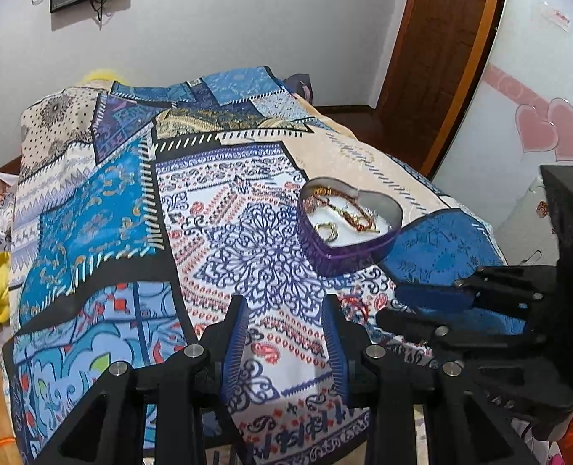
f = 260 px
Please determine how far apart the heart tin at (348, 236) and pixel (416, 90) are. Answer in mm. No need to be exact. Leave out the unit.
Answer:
1968
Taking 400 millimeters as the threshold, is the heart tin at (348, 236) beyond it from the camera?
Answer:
No.
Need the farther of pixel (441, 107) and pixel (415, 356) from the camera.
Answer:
pixel (441, 107)
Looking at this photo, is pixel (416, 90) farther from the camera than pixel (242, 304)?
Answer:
Yes.
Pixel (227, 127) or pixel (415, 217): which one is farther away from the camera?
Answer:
pixel (227, 127)
